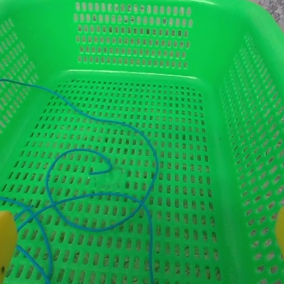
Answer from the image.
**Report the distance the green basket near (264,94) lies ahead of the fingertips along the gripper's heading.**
11 centimetres along the approach axis.

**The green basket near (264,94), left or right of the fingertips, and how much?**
Around 9 centimetres right.

